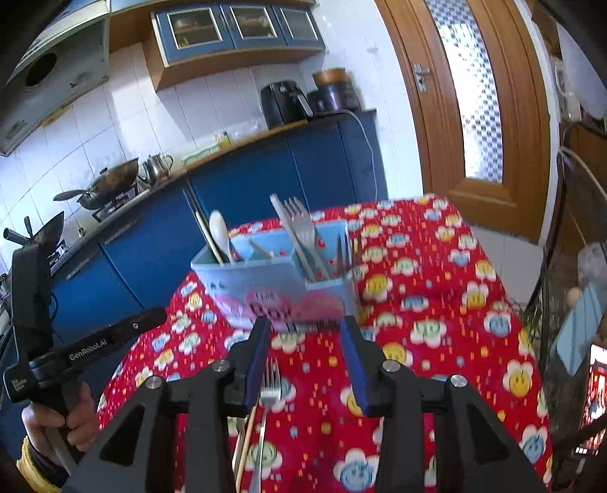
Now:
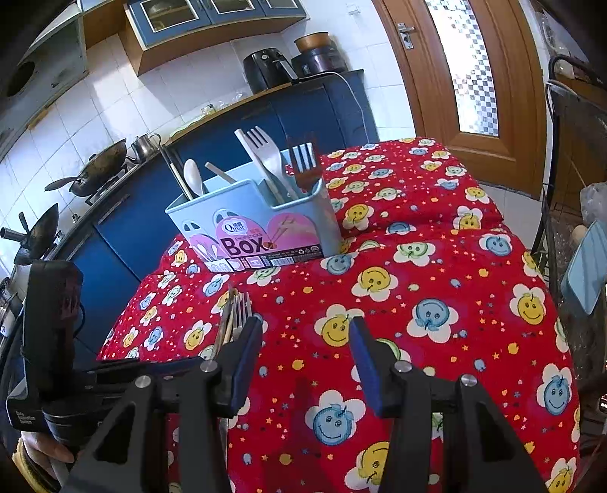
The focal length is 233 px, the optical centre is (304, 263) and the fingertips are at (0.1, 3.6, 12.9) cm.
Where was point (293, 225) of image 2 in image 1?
[323, 302]
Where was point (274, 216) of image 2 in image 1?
[307, 294]
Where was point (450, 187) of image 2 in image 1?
[462, 263]
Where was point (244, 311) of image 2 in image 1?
[272, 376]
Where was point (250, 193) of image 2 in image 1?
[287, 273]
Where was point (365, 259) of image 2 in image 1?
[384, 336]
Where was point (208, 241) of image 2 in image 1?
[235, 302]
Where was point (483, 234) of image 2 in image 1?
[488, 313]
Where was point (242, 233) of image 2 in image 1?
[273, 303]
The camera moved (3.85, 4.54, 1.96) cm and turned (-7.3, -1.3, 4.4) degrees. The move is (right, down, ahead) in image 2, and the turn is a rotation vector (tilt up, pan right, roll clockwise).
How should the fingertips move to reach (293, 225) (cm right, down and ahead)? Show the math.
Same point in image 1: (323, 302)
Lens distortion: small
With the camera's turn undone = (323, 302) rotated by (7.3, 1.3, -4.4) degrees = (330, 270)
Parallax in y = 270 - 225 = 45 px
Pixels from centre = 270 - 263 = 7 px
Depth = (focal length · move down - pixels from centre · move ahead) / parallax = (233 · 4.54 - 7 · 1.96) / 45 = (1057.82 - 13.72) / 45 = 1044.1 / 45 = 23.2 cm
Right of the camera = (x - centre x) · depth / focal length = (293 - 304) · 23.2 / 233 = -1.1 cm
Down from the camera = (y - centre y) · depth / focal length = (225 - 263) · 23.2 / 233 = -3.8 cm
From the fingertips = (right, down, depth) - fingertips = (-1.1, -3.8, 23.2) - (0.1, 3.6, 12.9) = (-1.2, -7.4, 10.3) cm
Between the fingers? no
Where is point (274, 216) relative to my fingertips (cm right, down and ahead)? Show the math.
Same point in image 1: (307, 294)
Lens distortion: small
With the camera's turn undone = (307, 294) rotated by (7.3, 1.3, -4.4) degrees = (313, 264)
Parallax in y = 264 - 216 = 48 px
Pixels from centre = 264 - 263 = 1 px
Depth = (focal length · move down - pixels from centre · move ahead) / parallax = (233 · 4.54 - 1 · 1.96) / 48 = (1057.82 - 1.96) / 48 = 1055.86 / 48 = 22.0 cm
Right of the camera = (x - centre x) · depth / focal length = (274 - 304) · 22.0 / 233 = -2.8 cm
Down from the camera = (y - centre y) · depth / focal length = (216 - 263) · 22.0 / 233 = -4.4 cm
From the fingertips = (right, down, depth) - fingertips = (-2.8, -4.4, 22.0) - (0.1, 3.6, 12.9) = (-2.9, -8.0, 9.1) cm
Between the fingers? no
